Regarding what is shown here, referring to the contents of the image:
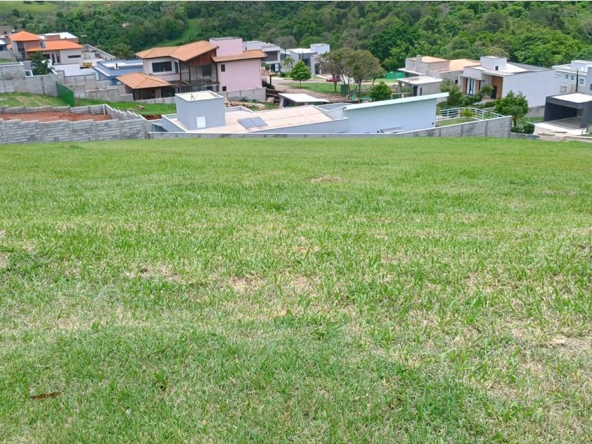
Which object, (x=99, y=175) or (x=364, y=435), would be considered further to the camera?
(x=99, y=175)

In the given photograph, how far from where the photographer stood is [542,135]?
35.7m

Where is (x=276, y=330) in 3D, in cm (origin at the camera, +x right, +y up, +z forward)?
(-14, -77, 445)

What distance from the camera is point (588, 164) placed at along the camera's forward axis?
17.1 meters

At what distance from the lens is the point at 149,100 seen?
45438mm

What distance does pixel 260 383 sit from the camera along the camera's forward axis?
3822 mm

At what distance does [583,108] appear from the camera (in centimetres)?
4462

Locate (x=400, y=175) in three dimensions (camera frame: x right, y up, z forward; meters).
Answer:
(2.03, 0.90, 12.09)

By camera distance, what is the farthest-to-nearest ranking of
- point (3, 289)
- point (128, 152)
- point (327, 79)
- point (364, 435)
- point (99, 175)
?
point (327, 79)
point (128, 152)
point (99, 175)
point (3, 289)
point (364, 435)

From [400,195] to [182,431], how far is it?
21.4 ft

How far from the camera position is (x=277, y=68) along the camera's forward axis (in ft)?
247

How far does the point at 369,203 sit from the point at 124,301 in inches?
174

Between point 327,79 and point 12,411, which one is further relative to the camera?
point 327,79

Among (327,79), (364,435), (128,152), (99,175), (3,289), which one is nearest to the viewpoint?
(364,435)

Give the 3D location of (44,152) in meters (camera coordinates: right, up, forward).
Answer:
(-7.06, 1.96, 17.55)

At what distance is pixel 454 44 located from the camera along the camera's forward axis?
7688 cm

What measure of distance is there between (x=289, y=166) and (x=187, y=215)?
607cm

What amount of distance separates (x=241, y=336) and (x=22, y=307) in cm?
183

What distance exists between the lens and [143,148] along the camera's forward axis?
19453mm

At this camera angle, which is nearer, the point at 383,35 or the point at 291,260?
the point at 291,260

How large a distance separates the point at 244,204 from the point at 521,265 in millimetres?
4018

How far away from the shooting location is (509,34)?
7638cm

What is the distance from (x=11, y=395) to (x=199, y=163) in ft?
33.8
